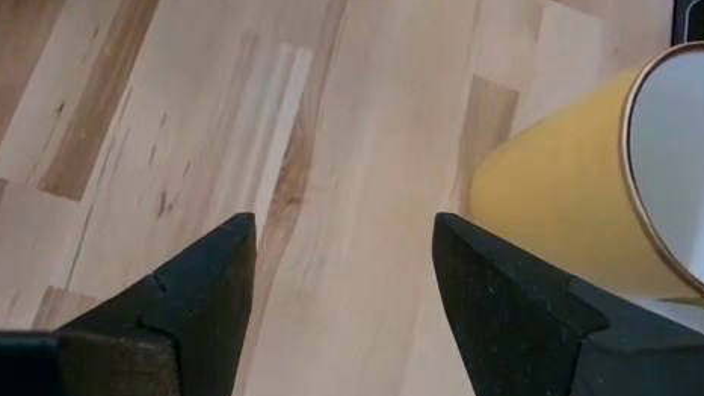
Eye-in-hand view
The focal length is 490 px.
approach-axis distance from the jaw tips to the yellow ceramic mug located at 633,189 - 5 centimetres.
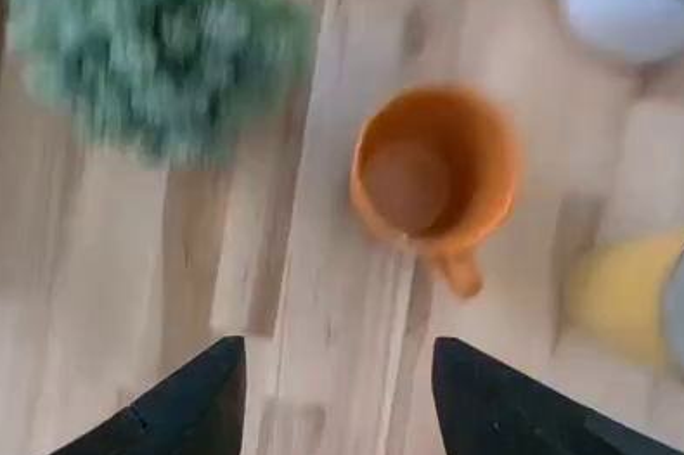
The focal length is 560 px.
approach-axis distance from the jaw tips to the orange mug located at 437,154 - 28 centimetres.
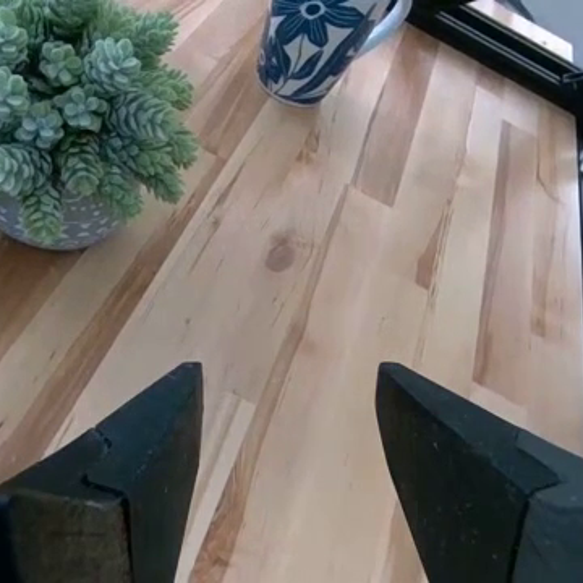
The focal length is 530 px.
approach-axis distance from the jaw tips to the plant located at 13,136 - 13 centimetres.
